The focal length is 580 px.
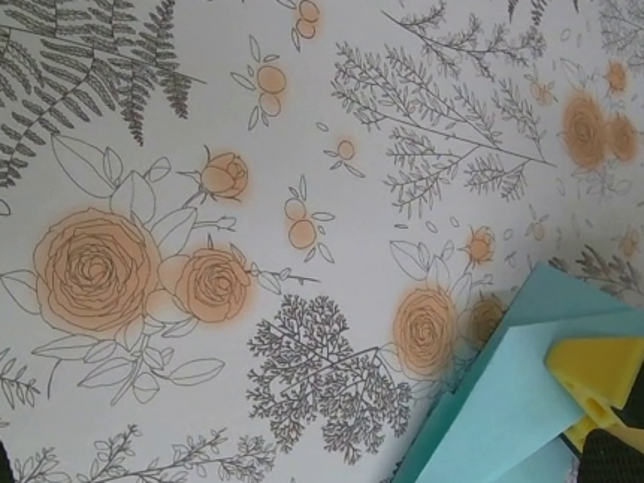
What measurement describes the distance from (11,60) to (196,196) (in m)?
0.072

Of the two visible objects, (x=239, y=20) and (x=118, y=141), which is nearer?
(x=118, y=141)

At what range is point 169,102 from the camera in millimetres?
201

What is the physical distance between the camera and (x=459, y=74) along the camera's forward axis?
11.45 inches

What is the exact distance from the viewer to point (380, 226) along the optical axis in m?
0.253

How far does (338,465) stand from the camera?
0.231m

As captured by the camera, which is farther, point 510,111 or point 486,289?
point 510,111

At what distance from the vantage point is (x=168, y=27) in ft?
0.664

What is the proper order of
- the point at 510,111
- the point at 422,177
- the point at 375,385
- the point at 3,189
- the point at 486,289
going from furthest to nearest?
the point at 510,111, the point at 486,289, the point at 422,177, the point at 375,385, the point at 3,189

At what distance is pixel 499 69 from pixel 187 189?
7.45 inches

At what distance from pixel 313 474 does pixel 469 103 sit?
189mm

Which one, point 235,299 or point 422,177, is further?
point 422,177

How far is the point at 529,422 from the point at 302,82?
7.05 inches

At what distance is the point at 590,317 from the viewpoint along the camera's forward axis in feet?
0.966

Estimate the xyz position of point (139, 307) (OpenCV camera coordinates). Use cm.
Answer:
(-6.1, 2.2, 18.9)

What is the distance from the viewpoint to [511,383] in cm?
26.4

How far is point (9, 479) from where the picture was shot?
0.301ft

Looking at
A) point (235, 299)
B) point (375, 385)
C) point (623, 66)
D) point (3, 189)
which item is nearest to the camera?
point (3, 189)

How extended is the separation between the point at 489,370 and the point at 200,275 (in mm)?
136

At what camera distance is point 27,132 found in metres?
0.173

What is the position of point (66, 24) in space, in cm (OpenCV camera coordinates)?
(-8.2, -7.0, 18.2)

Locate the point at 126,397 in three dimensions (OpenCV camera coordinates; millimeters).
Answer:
(-64, 50, 184)

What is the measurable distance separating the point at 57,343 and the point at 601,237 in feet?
1.005
